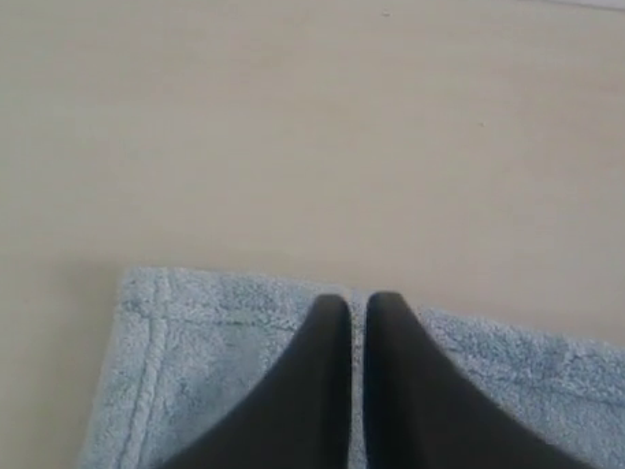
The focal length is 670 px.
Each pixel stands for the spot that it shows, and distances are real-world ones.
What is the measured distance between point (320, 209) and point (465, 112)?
3.61 inches

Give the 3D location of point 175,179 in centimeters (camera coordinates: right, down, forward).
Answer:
(-6.1, -2.5, 30.7)

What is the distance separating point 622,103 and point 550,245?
96 mm

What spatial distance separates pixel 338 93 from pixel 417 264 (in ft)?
0.323

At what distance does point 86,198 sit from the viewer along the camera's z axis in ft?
0.992

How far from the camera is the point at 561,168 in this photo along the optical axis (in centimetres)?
31.5

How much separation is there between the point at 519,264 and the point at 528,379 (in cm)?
5.0

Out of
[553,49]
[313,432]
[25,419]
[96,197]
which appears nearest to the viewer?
[313,432]

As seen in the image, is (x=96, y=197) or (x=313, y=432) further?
(x=96, y=197)

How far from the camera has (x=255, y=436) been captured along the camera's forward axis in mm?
73

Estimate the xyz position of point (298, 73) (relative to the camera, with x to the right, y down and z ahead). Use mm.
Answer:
(-7, -81, 336)

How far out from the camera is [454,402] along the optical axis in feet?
0.262

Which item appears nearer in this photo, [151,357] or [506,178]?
[151,357]

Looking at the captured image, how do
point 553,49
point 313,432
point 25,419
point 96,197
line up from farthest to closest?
point 553,49, point 96,197, point 25,419, point 313,432

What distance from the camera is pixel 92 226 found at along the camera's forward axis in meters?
0.297

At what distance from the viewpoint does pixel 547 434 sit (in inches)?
10.23

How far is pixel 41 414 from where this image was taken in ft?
0.861

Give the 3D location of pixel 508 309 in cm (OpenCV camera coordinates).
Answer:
(8.2, 3.2, 28.2)

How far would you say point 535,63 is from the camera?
1.127ft

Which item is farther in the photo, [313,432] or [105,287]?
[105,287]

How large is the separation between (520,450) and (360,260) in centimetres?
22.2

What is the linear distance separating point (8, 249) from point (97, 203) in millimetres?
39

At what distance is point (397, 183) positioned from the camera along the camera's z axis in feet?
1.014
